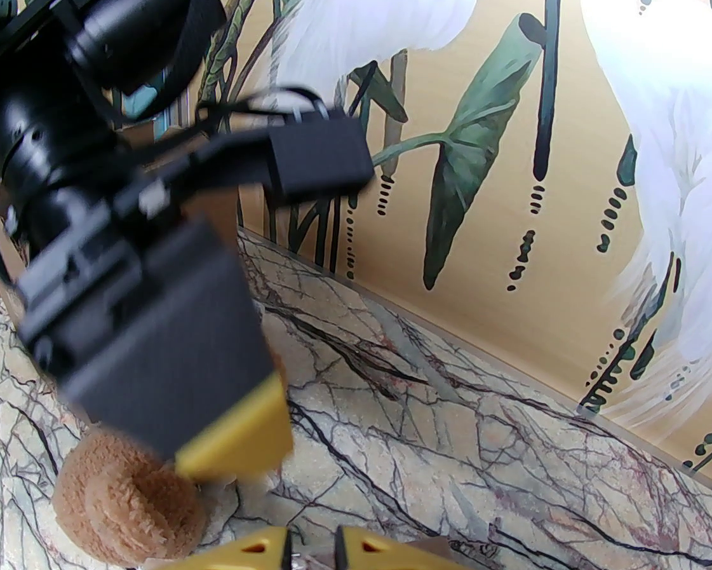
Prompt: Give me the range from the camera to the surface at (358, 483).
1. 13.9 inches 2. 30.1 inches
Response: 1.

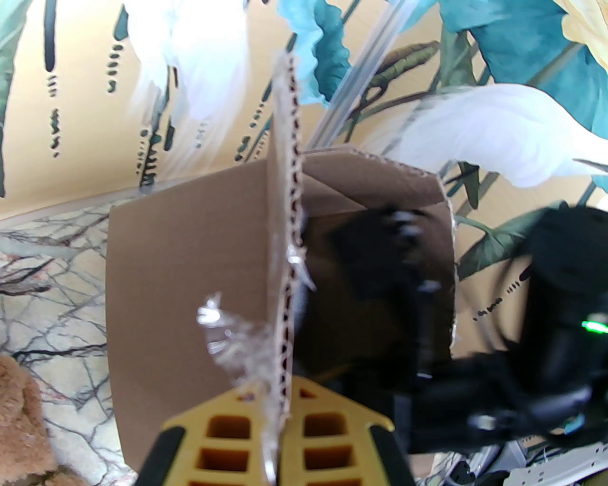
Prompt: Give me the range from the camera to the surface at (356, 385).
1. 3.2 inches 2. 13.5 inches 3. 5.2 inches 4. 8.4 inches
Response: 3.

